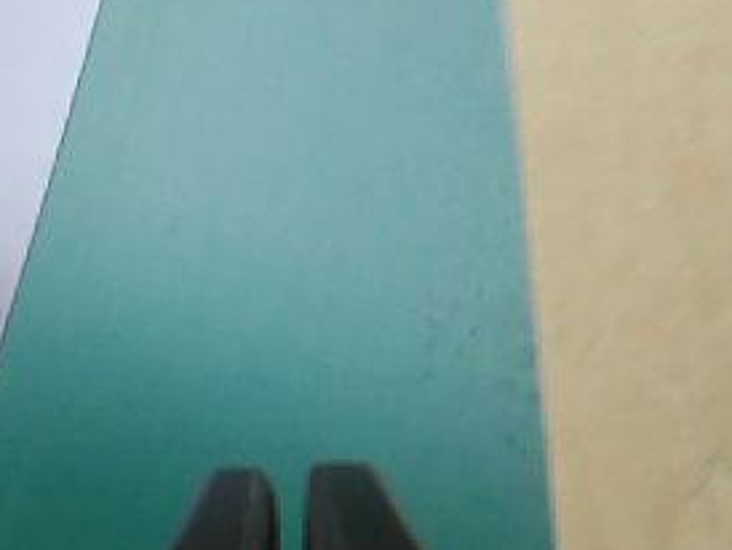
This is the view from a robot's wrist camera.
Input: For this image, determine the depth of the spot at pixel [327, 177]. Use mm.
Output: 566 mm
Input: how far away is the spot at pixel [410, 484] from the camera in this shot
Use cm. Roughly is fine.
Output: 51 cm
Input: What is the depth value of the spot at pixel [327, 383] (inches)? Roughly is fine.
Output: 21 in
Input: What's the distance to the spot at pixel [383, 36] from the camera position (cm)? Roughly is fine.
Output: 56 cm
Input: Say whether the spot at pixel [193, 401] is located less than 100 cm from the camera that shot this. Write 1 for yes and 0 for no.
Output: 1
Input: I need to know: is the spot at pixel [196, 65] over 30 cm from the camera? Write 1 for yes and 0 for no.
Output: 1
